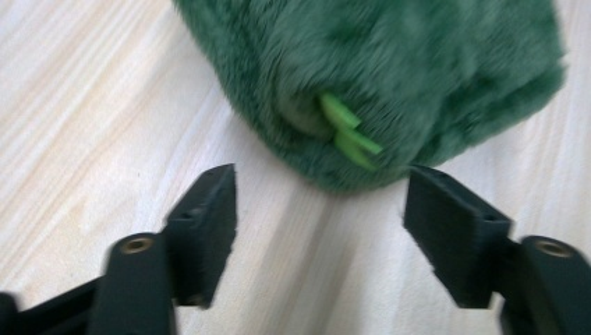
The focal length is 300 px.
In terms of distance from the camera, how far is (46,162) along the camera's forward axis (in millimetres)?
149

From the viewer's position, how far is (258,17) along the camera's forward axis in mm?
107

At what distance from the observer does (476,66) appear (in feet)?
0.35

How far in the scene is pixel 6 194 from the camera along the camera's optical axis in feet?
0.47

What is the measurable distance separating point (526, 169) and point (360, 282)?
0.10 m

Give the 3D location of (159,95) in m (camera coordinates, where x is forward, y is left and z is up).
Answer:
(0.161, 0.073, 0.039)

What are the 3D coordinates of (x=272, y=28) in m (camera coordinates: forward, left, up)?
(0.103, 0.008, 0.048)

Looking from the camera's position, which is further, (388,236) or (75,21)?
(75,21)

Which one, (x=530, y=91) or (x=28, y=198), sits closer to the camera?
(x=530, y=91)

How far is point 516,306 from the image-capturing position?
2.51 inches

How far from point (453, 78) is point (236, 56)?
0.259 feet

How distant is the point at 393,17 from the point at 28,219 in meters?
0.18

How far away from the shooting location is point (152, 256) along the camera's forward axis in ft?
0.20

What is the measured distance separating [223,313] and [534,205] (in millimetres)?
153

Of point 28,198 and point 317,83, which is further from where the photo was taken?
point 28,198

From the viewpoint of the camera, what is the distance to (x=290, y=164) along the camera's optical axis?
135mm

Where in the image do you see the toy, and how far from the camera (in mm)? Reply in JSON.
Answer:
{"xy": [390, 77], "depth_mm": 96}

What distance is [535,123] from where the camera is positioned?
158 mm
